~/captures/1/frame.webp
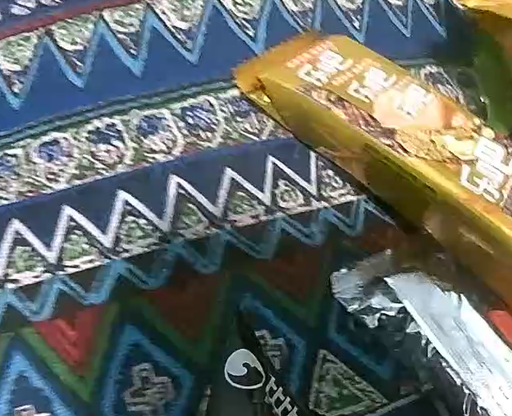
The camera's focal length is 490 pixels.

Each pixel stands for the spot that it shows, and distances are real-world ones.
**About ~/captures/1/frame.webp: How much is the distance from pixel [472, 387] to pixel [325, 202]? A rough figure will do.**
81 millimeters

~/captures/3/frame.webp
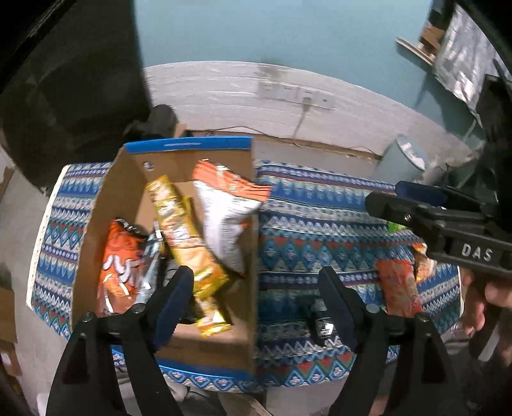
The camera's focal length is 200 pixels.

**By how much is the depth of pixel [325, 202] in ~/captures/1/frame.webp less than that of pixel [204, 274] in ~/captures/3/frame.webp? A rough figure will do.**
35 millimeters

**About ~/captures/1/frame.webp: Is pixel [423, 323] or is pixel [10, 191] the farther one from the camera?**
pixel [10, 191]

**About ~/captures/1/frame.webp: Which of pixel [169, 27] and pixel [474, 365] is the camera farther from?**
pixel [169, 27]

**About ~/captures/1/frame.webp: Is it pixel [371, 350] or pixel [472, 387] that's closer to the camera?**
pixel [472, 387]

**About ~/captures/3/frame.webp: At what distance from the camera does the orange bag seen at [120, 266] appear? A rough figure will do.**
212 millimeters

